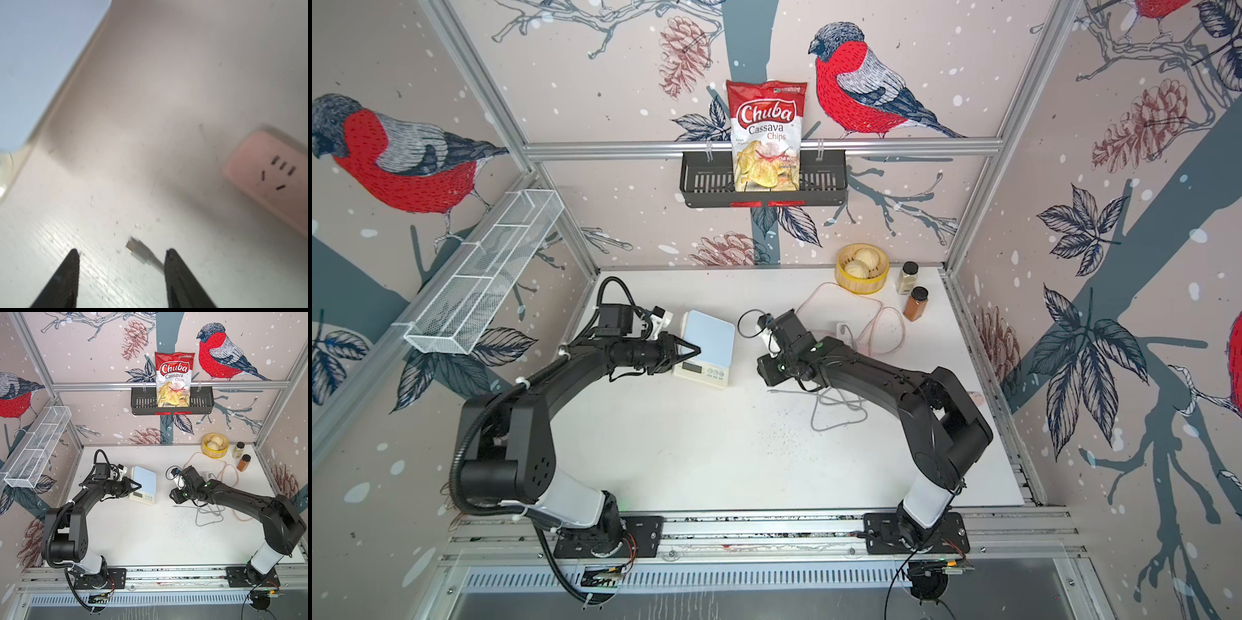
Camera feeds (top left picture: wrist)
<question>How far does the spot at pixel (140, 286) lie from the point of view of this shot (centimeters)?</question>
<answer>17.5 cm</answer>
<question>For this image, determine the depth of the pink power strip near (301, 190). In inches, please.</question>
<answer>6.3 in</answer>
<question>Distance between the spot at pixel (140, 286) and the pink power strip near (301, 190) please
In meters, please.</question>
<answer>0.152 m</answer>
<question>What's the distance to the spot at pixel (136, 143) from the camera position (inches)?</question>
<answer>7.7 in</answer>
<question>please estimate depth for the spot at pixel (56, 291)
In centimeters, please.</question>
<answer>6.2 cm</answer>
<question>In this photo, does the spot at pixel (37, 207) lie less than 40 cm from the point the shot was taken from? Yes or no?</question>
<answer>Yes</answer>
